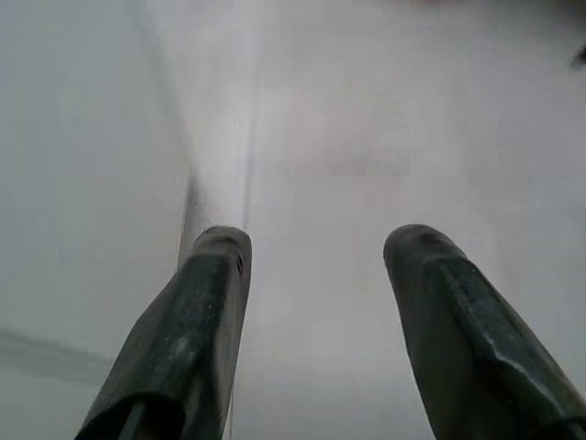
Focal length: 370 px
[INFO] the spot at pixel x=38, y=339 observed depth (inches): 12
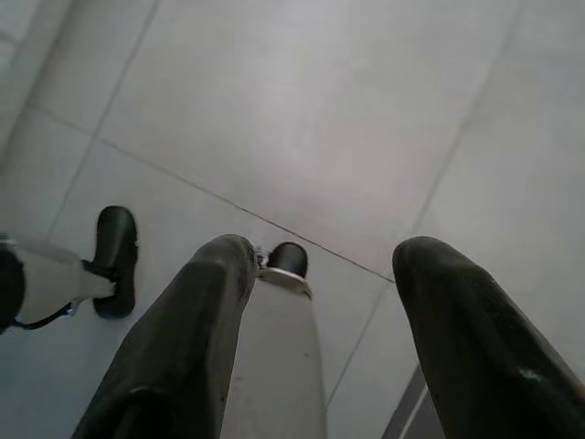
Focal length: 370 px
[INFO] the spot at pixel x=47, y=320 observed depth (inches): 17
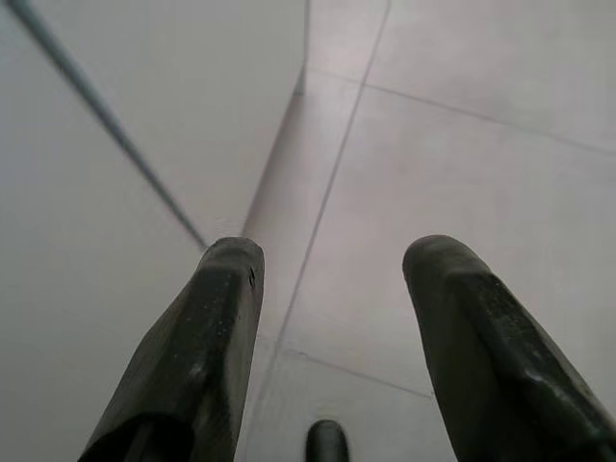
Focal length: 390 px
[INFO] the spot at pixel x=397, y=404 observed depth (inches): 25
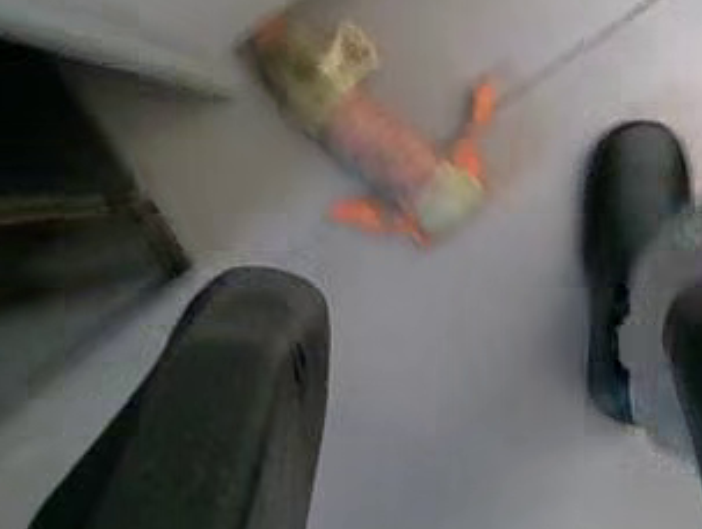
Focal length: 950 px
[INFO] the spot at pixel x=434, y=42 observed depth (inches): 24
